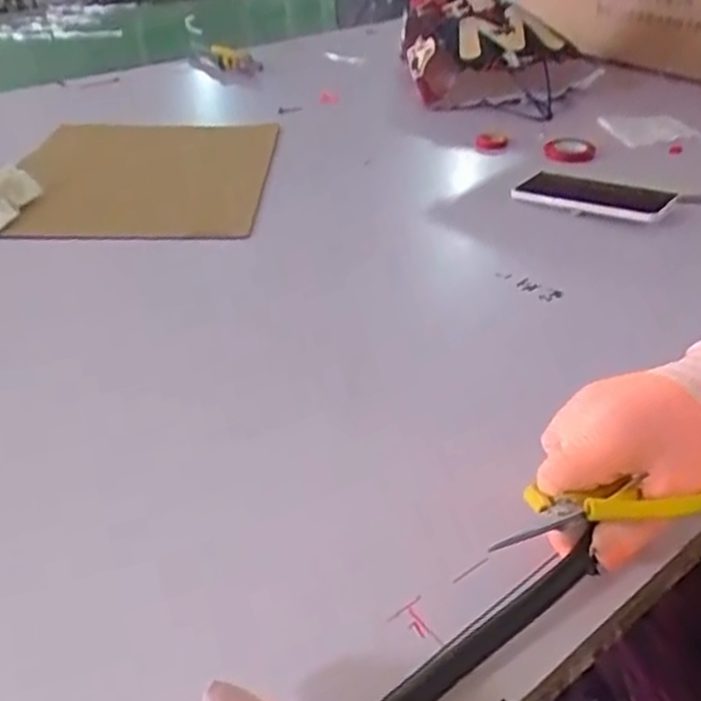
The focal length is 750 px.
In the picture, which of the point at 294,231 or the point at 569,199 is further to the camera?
the point at 294,231

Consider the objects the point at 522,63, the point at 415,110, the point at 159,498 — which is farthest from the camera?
the point at 415,110

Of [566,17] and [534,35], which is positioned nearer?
[534,35]

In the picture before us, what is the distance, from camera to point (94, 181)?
42.36 inches

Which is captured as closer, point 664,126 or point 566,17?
point 664,126

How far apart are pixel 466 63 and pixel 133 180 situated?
527 millimetres

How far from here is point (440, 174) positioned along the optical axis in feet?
4.45

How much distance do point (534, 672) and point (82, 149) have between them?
89.4 centimetres

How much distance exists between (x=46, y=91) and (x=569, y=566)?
1.09 metres

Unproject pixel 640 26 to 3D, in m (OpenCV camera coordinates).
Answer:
(0.506, -0.566, 1.307)

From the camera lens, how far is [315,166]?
113.8 centimetres

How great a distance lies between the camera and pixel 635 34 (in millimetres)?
1316

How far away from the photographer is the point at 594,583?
39.3 centimetres

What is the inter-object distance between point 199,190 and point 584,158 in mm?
609

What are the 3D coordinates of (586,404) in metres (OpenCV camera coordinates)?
(0.126, 0.029, 0.398)

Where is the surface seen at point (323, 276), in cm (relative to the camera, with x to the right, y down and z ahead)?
(-4.3, -11.8, 119.2)

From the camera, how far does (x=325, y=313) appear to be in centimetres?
118.0

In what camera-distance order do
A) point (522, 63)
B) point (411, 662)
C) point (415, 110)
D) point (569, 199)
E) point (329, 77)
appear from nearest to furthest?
point (411, 662), point (569, 199), point (522, 63), point (415, 110), point (329, 77)

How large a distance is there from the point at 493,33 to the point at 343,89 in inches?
12.96

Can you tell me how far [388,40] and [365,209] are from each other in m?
0.45

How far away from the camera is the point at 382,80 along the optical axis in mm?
1419

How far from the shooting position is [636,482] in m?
0.38

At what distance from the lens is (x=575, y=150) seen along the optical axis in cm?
95.9
